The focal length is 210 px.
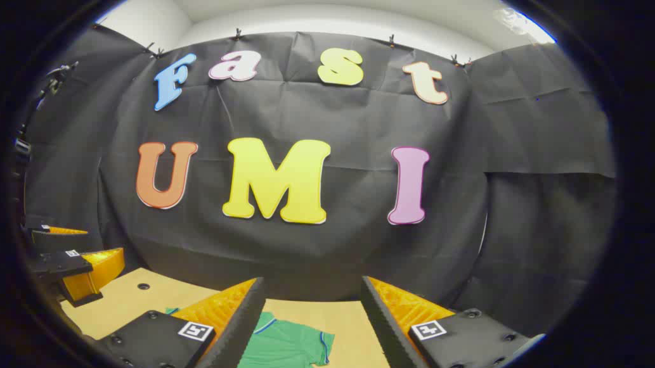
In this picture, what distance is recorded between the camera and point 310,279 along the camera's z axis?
65.4 centimetres

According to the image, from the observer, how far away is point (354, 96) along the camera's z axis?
78.3 cm

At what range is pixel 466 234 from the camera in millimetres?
712

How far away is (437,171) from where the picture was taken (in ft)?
2.426

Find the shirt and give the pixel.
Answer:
(278, 364)

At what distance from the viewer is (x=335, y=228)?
2.197 ft

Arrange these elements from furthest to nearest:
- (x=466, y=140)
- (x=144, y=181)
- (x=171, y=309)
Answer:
(x=466, y=140) → (x=144, y=181) → (x=171, y=309)

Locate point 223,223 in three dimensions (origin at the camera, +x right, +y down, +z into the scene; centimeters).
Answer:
(-35.9, 15.3, 62.8)

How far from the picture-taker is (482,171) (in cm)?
75.3

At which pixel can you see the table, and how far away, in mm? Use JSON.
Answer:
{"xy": [348, 339], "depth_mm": 425}

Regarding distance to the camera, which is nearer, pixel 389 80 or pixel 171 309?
pixel 171 309

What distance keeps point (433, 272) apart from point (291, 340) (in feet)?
2.057

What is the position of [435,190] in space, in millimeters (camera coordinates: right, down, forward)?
(433, 24, 728)

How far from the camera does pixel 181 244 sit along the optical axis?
587 millimetres

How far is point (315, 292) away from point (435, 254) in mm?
512

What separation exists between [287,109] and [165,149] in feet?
1.752

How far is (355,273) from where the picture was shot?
0.677m

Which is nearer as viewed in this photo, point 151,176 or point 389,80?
point 151,176

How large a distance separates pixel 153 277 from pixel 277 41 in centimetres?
141.7
